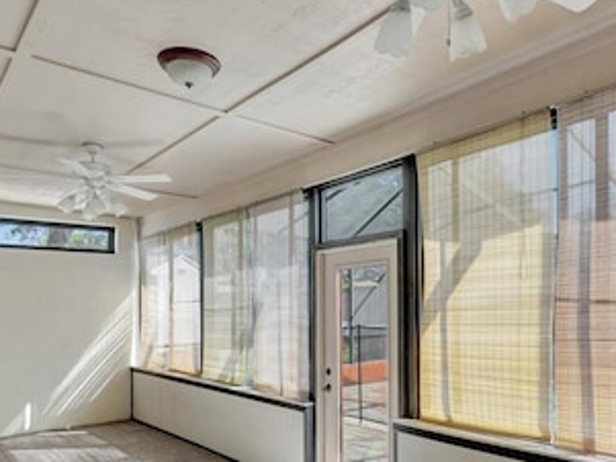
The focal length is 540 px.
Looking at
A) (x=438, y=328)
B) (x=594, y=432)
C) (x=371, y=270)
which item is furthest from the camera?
(x=371, y=270)

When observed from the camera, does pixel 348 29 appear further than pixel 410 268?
No

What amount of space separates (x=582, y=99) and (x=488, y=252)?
0.90 m

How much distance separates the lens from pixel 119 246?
7313mm

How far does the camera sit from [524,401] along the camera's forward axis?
2.81 m

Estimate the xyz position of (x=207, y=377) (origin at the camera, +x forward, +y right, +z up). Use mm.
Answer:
(5782, -1098, -1639)

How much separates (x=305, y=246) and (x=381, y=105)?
147 centimetres

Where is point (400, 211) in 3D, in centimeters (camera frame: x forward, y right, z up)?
(383, 66, 11)

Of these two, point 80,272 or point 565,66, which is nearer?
point 565,66

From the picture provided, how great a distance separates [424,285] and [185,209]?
370 centimetres

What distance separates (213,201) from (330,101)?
2.71m

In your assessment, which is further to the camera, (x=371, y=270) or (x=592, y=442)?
(x=371, y=270)

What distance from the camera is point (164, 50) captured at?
9.42 feet

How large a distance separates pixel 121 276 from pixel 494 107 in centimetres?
556

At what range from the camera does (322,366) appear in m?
4.33

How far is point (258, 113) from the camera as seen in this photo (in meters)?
3.73

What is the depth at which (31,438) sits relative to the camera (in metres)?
6.09

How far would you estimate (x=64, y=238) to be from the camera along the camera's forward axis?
690 cm

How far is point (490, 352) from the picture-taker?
9.90 feet

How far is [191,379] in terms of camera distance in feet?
19.5

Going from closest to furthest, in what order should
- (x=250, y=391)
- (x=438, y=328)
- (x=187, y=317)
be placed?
(x=438, y=328) → (x=250, y=391) → (x=187, y=317)

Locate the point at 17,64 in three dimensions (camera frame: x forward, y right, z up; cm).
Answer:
(307, -153, 85)

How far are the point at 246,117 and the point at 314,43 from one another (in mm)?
1085
